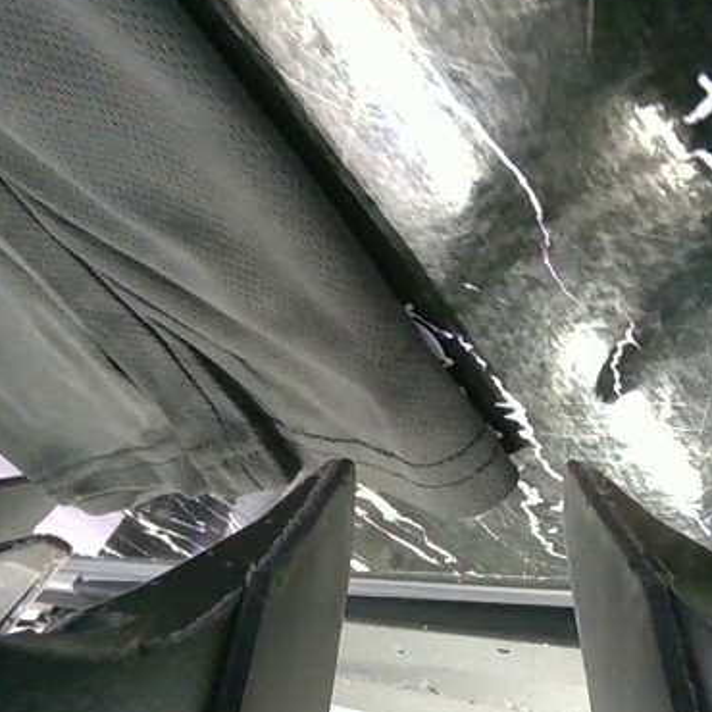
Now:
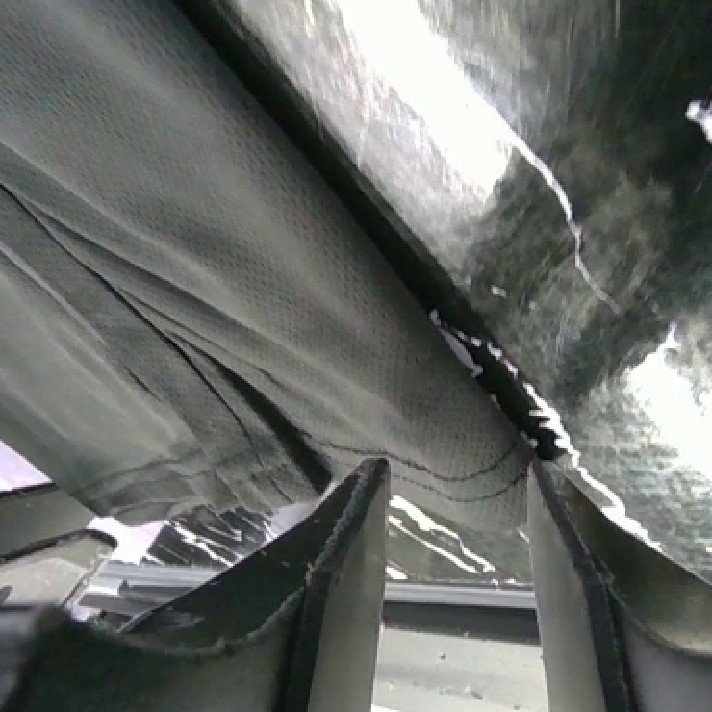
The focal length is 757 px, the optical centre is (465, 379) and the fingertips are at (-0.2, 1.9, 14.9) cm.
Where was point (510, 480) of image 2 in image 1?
[476, 467]
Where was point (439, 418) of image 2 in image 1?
[411, 406]
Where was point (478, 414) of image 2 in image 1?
[447, 403]
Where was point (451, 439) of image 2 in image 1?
[421, 427]
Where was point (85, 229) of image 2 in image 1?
[72, 215]
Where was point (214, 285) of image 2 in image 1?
[197, 273]
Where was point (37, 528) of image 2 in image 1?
out of view
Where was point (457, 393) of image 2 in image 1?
[428, 383]
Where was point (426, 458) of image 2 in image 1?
[396, 446]
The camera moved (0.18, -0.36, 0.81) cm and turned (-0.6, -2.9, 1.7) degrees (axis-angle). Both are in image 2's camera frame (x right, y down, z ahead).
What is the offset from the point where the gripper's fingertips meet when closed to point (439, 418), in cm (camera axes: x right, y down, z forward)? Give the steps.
Same point in image 1: (411, 406)
Lens distortion: small
Without the rotation = (411, 406) rotated by (0.6, 2.9, -1.7) degrees = (450, 399)
Disparity in y = 399 − 418 = -19 px
Pixels from centre = 399 − 379 = 20 px
Depth = (focal length × move down − pixels from centre × move ahead) ÷ disparity = (757 × (-0.36) − 20 × 0.81) ÷ (-19) = (-272.52 − 16.2) ÷ (-19) = -288.72 ÷ (-19) = 15.2 cm
Right of the camera = (x − centre x) × depth ÷ focal length = (439 − 465) × 15.2 ÷ 757 = -0.5 cm
Down from the camera = (y − centre y) × depth ÷ focal length = (418 − 379) × 15.2 ÷ 757 = 0.8 cm
From the fingertips = (right, down, depth) − fingertips = (-0.5, 0.8, 15.2) − (-0.2, 1.9, 14.9) = (-0.3, -1.1, 0.3) cm
Would the fingertips close on that exact spot? maybe
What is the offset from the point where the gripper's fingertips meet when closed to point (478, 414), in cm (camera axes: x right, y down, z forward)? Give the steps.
Same point in image 1: (447, 403)
Lens distortion: small
Without the rotation = (447, 403) rotated by (0.6, 2.9, -1.7) degrees = (486, 395)
Disparity in y = 395 − 414 = -19 px
Pixels from centre = 395 − 379 = 16 px
Depth = (focal length × move down − pixels from centre × move ahead) ÷ disparity = (757 × (-0.36) − 16 × 0.81) ÷ (-19) = (-272.52 − 12.96) ÷ (-19) = -285.48 ÷ (-19) = 15.0 cm
Right of the camera = (x − centre x) × depth ÷ focal length = (478 − 465) × 15.0 ÷ 757 = 0.3 cm
Down from the camera = (y − centre y) × depth ÷ focal length = (414 − 379) × 15.0 ÷ 757 = 0.7 cm
From the fingertips = (right, down, depth) − fingertips = (0.3, 0.7, 15.0) − (-0.2, 1.9, 14.9) = (0.5, -1.2, 0.1) cm
Would the fingertips close on that exact spot? maybe
